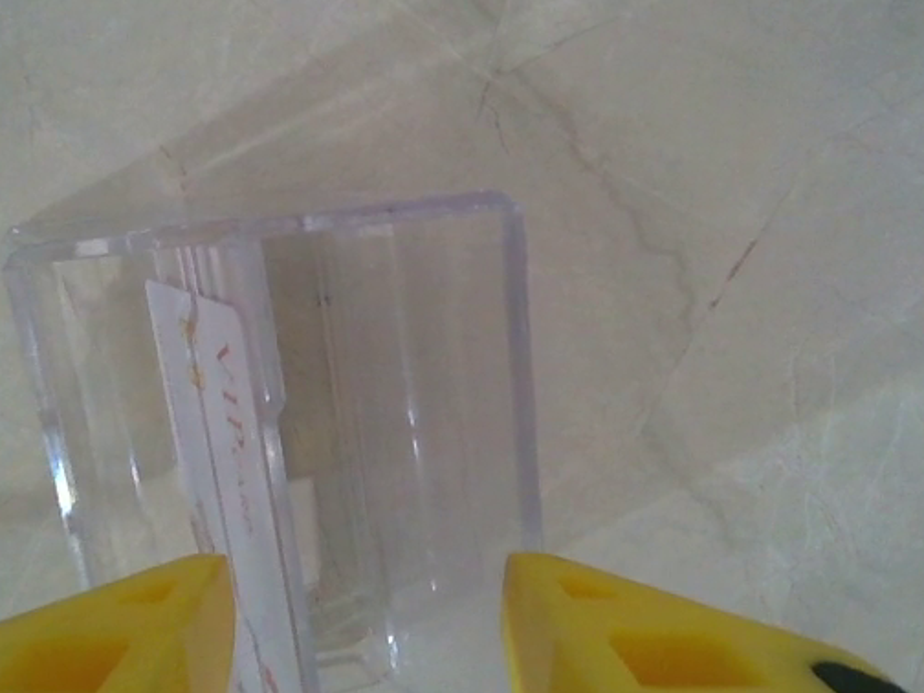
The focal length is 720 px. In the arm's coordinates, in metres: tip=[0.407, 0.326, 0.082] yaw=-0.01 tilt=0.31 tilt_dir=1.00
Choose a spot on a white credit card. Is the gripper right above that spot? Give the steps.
White credit card: pixel (228, 431)
Going straight down, the gripper lands at: (315, 430)
Offset right in the image ≈ -0.017 m
Offset up in the image ≈ 0.015 m
Image right, in the arm's axes = (cos(yaw), sin(yaw)) = (cos(-0.01), sin(-0.01)) = (1.000, -0.010)
Image up, in the arm's axes = (-sin(yaw), cos(yaw)) = (0.010, 1.000)
Move = offset right × image right + offset up × image up = -0.017 × (1.000, -0.010) + 0.015 × (0.010, 1.000) = (-0.017, 0.015) m
Goal = tip + move = (0.407, 0.326) + (-0.017, 0.015) = (0.390, 0.341) m
Distance to move = √((-0.017)² + 0.015²) = 0.023 m
Lined up (within 0.02 m)? 0.023 ≥ 0.02, so no
